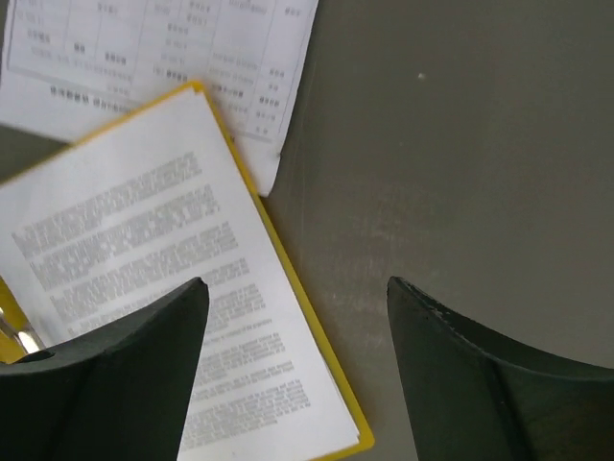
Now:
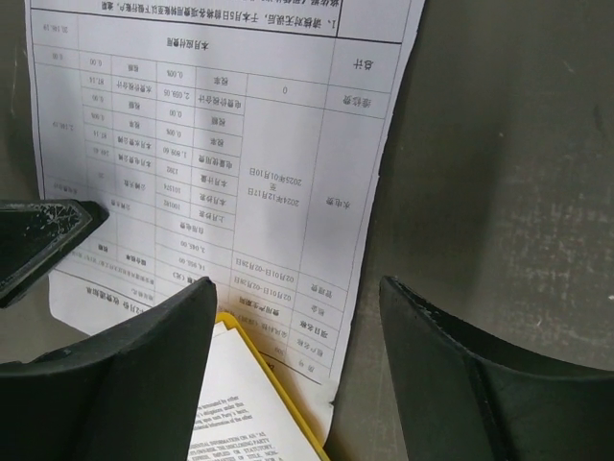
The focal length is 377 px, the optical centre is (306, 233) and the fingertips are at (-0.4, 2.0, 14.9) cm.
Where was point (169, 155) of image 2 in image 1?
out of view
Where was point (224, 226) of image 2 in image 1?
[207, 28]
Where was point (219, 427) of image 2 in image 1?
[167, 190]
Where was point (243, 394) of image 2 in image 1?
[200, 152]
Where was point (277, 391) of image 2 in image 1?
[234, 157]
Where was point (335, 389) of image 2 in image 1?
[282, 142]
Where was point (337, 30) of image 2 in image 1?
out of view
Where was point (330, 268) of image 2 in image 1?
[284, 55]
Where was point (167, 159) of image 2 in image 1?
out of view
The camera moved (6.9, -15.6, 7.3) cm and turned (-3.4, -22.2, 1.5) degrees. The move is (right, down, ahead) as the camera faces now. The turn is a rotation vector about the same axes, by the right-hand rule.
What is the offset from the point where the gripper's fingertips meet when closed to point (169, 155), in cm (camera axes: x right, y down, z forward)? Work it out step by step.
In image 1: out of view, so can't triangulate
Estimated depth ≈ 19.0 cm
Right of the camera = (x - centre x) · depth / focal length = (169 - 306) · 19.0 / 377 = -6.9 cm
Down from the camera = (y - centre y) · depth / focal length = (155 - 233) · 19.0 / 377 = -3.9 cm
Offset = (right, down, depth) - fingertips = (-6.9, -3.9, 19.0) - (-0.4, 2.0, 14.9) = (-6.5, -5.9, 4.1) cm
If I closed now, would that point be between the fingertips? no
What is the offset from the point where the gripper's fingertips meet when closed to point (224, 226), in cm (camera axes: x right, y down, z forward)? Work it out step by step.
In image 1: (207, 28)
Lens distortion: small
With the camera's turn undone = (207, 28) rotated by (3.4, 22.2, -1.5) degrees = (349, 5)
Shift in y = 5 - 226 = -221 px
Pixels from centre = 5 - 233 = -228 px
Depth = (focal length · move down - pixels from centre · move ahead) / shift = (377 · (-15.6) - (-228) · 7.3) / (-221) = (-5881.2 - (-1664.4)) / (-221) = -4216.8 / (-221) = 19.1 cm
Right of the camera = (x - centre x) · depth / focal length = (224 - 306) · 19.1 / 377 = -4.2 cm
Down from the camera = (y - centre y) · depth / focal length = (226 - 233) · 19.1 / 377 = -0.4 cm
Offset = (right, down, depth) - fingertips = (-4.2, -0.4, 19.1) - (-0.4, 2.0, 14.9) = (-3.8, -2.4, 4.2) cm
If I closed now, would that point be between the fingertips? no
